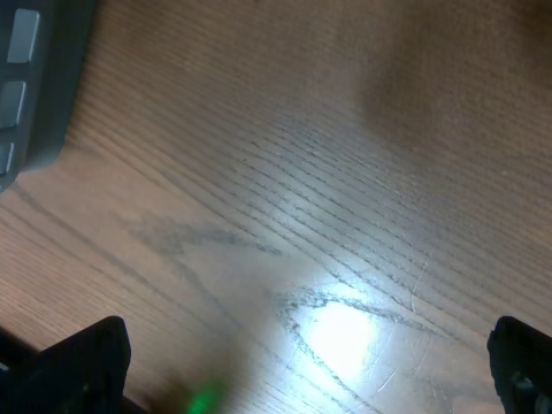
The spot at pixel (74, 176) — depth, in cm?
27.4 centimetres
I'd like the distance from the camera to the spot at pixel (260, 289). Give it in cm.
24.8 centimetres
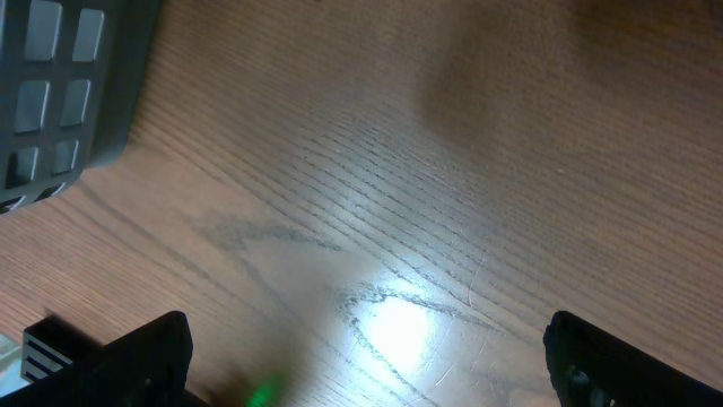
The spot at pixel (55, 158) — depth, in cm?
20.4 centimetres
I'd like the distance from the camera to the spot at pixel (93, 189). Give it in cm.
27.8 centimetres
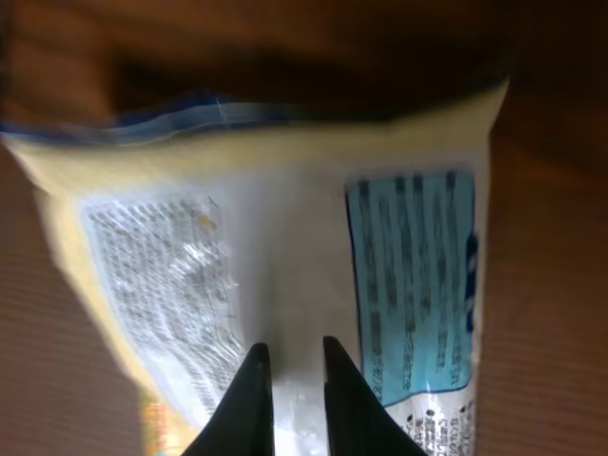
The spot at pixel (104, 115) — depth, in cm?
14.0 centimetres
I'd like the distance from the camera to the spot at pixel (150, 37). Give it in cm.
13.4 centimetres
